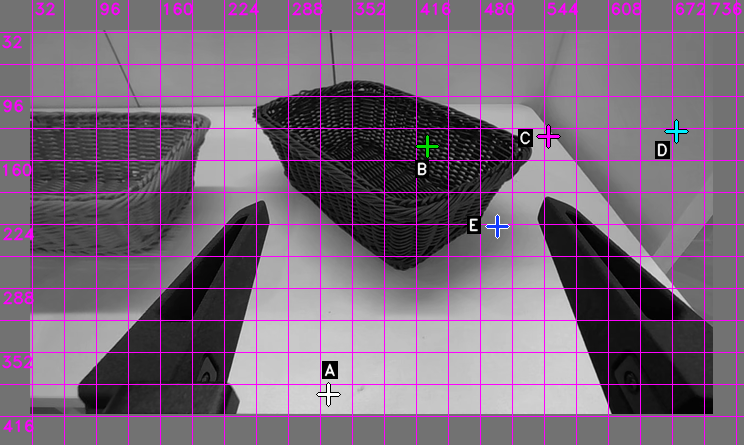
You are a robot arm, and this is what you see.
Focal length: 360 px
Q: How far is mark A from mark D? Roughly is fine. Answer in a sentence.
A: Measured in 3D, the distance from mark A to mark D is 418 mm.
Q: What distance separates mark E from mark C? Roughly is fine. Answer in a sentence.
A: Taking depth into account, mark E and mark C are 255 mm apart.
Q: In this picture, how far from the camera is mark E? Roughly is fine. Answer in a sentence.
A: The distance from the camera to mark E is 396 mm.
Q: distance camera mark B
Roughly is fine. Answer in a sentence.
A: From the look of it, mark B is 452 mm from the camera.
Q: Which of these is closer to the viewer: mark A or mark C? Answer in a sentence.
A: Between mark A and mark C, the one more in the foreground is mark A.
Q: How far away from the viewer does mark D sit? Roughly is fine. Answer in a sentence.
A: In this image, the depth of mark D is roughly 360 mm.
